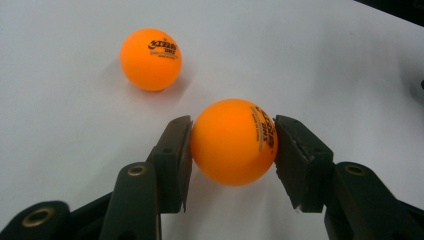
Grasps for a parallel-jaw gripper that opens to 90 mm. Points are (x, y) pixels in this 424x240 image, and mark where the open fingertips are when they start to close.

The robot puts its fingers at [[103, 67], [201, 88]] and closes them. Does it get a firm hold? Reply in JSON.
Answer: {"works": true}

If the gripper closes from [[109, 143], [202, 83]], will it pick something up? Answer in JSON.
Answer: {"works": false, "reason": "slips"}

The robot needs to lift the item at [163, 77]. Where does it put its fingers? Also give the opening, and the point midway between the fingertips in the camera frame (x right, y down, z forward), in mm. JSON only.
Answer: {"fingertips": [[105, 102], [191, 55]], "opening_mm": 73, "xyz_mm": [-41, -31, 152]}

